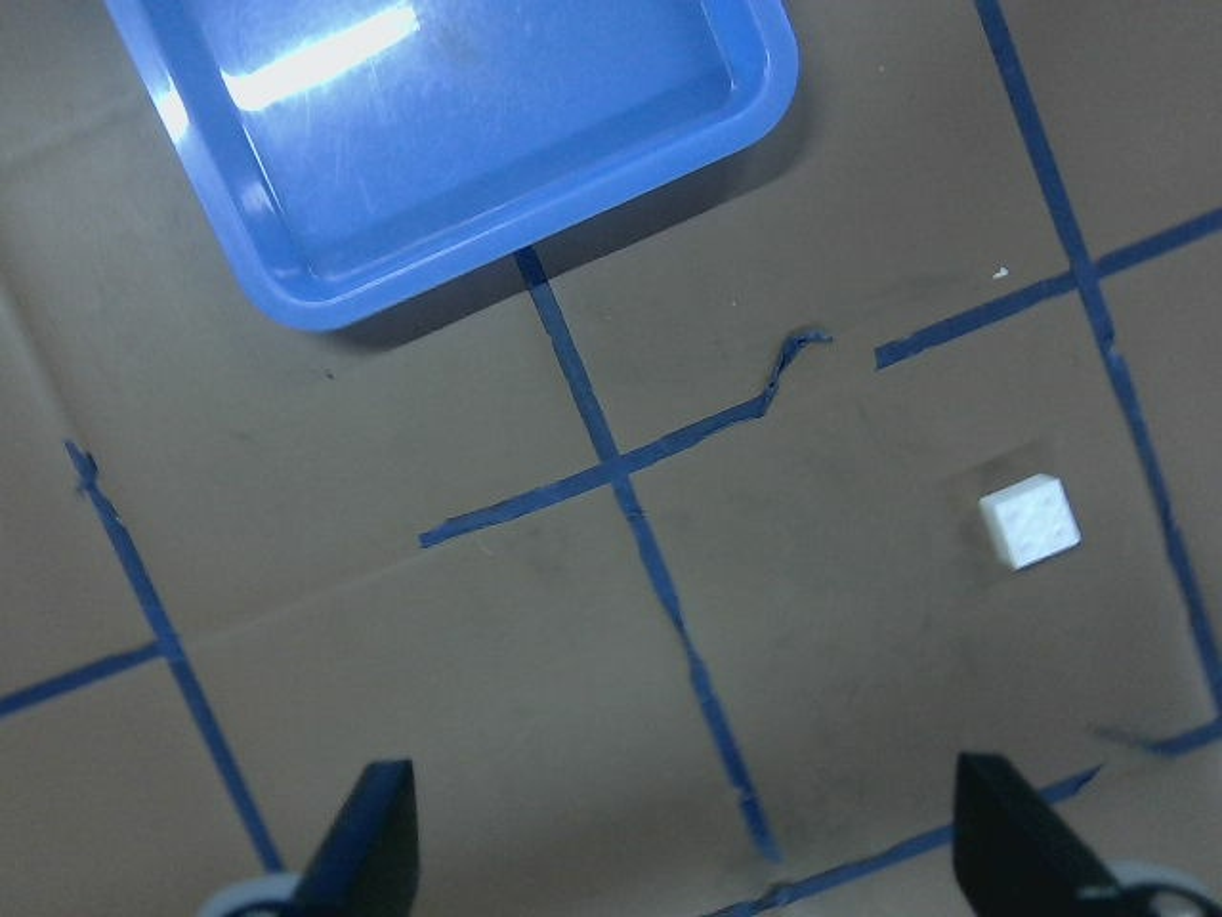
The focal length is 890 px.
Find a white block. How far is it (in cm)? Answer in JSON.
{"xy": [1028, 516], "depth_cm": 41.0}
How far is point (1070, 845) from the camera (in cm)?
11.5
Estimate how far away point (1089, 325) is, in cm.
42.2
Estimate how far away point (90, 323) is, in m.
0.43
